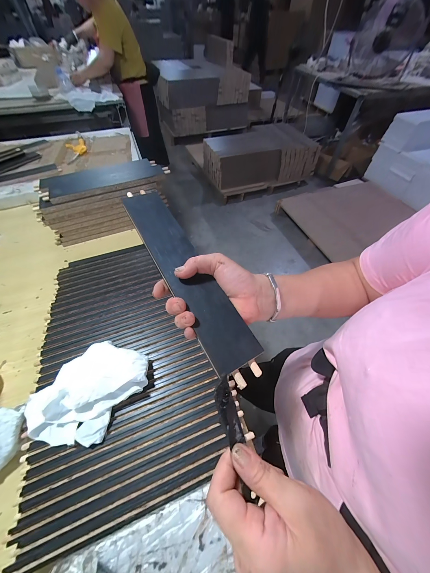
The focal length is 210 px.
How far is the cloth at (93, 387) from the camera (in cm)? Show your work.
Opposite edges: (126, 349), (50, 445)
Physical size ~ 18.6 cm
Size in pixels = sqrt((126 - 50)**2 + (445 - 349)**2) = 122 px
Distance from the camera = focal length * physical size / size in pixels = 210 * 18.6 / 122 = 32.0 cm
